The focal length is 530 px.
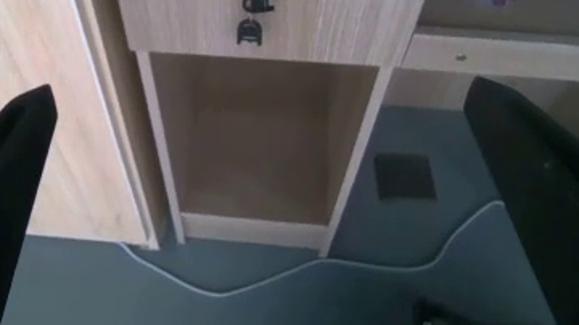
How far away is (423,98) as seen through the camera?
1207 millimetres

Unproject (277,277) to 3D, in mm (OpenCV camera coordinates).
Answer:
(-25, 210, 1010)

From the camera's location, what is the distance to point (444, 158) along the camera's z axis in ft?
3.856

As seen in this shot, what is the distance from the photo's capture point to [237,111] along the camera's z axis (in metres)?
1.039

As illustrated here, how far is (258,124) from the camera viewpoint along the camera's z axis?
40.55 inches

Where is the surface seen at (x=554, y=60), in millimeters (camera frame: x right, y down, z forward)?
(264, -105, 580)

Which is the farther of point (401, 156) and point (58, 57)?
point (401, 156)

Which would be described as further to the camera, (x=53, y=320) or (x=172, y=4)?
(x=53, y=320)

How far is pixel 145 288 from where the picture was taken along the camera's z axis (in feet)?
3.169

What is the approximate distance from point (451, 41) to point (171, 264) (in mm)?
661

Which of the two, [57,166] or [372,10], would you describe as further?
[57,166]

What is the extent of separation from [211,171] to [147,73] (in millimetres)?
378

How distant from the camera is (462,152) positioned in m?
1.191

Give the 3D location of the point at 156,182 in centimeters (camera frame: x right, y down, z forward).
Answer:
(-21.7, 3.3, 86.1)

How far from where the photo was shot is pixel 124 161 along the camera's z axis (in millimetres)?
717

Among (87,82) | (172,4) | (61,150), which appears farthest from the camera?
(61,150)

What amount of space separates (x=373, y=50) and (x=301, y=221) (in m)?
0.436

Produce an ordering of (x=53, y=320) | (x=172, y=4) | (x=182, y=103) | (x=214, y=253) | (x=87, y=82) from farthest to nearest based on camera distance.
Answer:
(x=214, y=253) > (x=53, y=320) > (x=182, y=103) > (x=87, y=82) > (x=172, y=4)

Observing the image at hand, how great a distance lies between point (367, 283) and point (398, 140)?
1.059 feet

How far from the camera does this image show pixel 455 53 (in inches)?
22.49

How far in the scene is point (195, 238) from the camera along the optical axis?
1.019 metres

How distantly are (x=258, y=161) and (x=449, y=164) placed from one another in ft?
1.396
